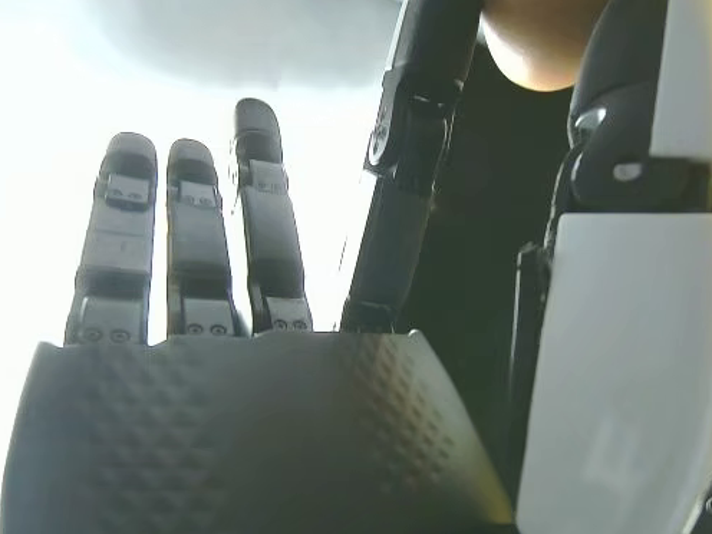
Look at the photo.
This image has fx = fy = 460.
Please compute the straight-line distance between pixel (16, 115) and pixel (141, 121). Answer in cm. Format: JSON
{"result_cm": 7}
Could you figure out which of pixel (332, 17) and pixel (16, 115) is farther away? Format: JSON
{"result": "pixel (332, 17)"}
Distance of pixel (378, 42) from camera < 100 centimetres? Format: JSON
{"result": true}
